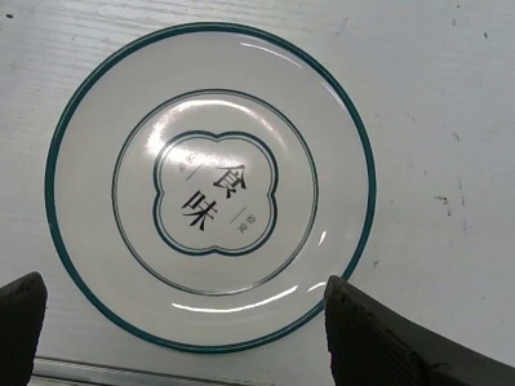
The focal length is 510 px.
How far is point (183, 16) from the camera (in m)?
0.281
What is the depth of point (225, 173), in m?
0.286
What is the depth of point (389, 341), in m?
0.097
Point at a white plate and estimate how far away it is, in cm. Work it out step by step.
Pixel: (211, 172)
Edges: (103, 311), (315, 62)
Apparent size = √((315 - 103)² + (311 - 62)²) = 327 px
Actual size ≈ 18.4 cm
Depth = focal length · actual size / apparent size = 510 · 18.4 / 327 = 28.7 cm
